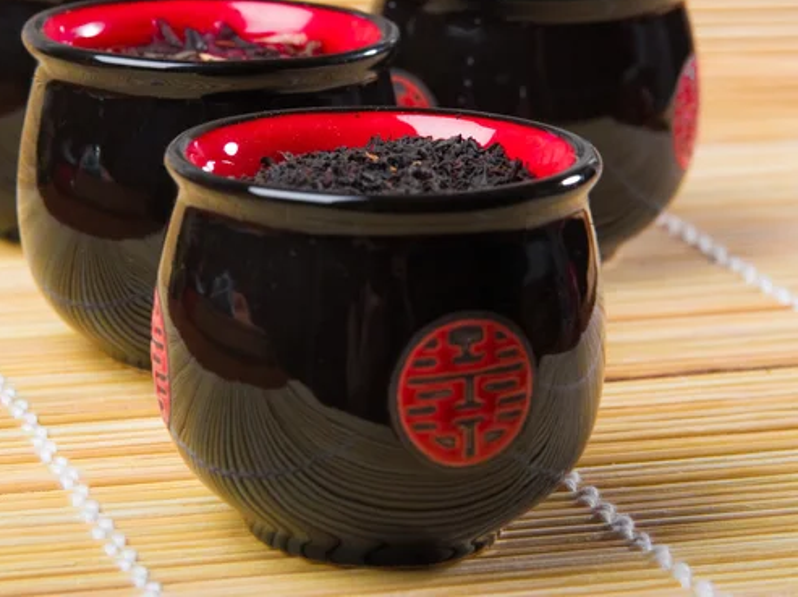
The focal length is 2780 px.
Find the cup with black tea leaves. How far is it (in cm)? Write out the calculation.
Location: (381, 326)
Endpoints: (374, 562), (384, 109)
Size in pixels = √((384 - 374)² + (562 - 109)²) = 453 px
Actual size ≈ 6.5 cm
Distance = focal length · actual size / size in pixels = 2780 · 6.5 / 453 = 39.9 cm
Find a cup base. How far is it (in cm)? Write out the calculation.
Location: (376, 552)
Endpoints: (250, 529), (486, 549)
Size in pixels = √((486 - 250)² + (549 - 529)²) = 237 px
Actual size ≈ 3.5 cm
Distance = focal length · actual size / size in pixels = 2780 · 3.5 / 237 = 41.1 cm
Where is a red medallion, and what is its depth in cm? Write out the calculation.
Location: (463, 390)
Endpoints: (429, 460), (497, 319)
Size in pixels = √((497 - 429)² + (460 - 319)²) = 157 px
Actual size ≈ 2.2 cm
Distance = focal length · actual size / size in pixels = 2780 · 2.2 / 157 = 39.0 cm
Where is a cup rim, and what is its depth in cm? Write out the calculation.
Location: (392, 204)
Endpoints: (165, 162), (599, 169)
Size in pixels = √((599 - 165)² + (169 - 162)²) = 434 px
Actual size ≈ 6.2 cm
Distance = focal length · actual size / size in pixels = 2780 · 6.2 / 434 = 39.7 cm
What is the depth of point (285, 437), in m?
0.399
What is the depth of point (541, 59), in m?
0.525
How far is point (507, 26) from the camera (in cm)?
52.6
